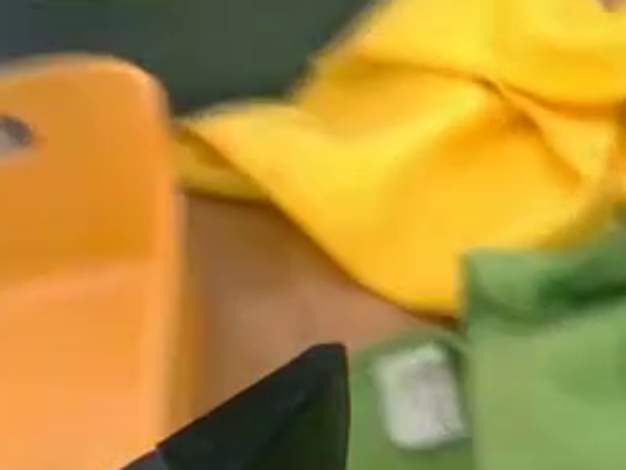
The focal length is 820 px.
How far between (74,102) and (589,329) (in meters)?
0.174

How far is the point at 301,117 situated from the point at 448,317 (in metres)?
0.106

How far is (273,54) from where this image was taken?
343mm

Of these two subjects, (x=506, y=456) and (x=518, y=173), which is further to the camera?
(x=518, y=173)

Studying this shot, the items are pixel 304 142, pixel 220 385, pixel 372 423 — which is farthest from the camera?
pixel 304 142

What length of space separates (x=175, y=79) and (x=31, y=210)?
78 millimetres

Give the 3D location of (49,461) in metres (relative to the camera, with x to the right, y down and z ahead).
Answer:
(-0.078, 0.069, 0.264)

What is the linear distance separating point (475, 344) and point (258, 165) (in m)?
0.124

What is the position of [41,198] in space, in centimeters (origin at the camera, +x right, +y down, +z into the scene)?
(-8.8, -1.2, 29.3)

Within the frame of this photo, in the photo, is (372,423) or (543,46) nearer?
(372,423)

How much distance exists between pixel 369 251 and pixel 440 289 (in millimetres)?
31

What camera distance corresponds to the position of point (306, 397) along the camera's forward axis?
89 mm

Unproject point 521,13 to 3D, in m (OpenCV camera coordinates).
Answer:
(0.077, -0.081, 0.294)

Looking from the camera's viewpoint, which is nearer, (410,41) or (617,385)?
(617,385)

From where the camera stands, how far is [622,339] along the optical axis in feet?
0.585

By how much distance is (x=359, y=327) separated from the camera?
0.271 m

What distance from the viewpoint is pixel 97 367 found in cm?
28.4

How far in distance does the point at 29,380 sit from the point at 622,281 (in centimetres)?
19.6

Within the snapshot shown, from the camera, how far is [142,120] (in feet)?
0.855

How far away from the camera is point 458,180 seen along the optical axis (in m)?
0.284

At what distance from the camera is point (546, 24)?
288 mm

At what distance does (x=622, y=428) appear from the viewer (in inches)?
6.35

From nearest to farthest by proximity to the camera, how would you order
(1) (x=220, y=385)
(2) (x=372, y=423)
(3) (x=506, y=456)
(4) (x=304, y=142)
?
(3) (x=506, y=456) < (2) (x=372, y=423) < (1) (x=220, y=385) < (4) (x=304, y=142)
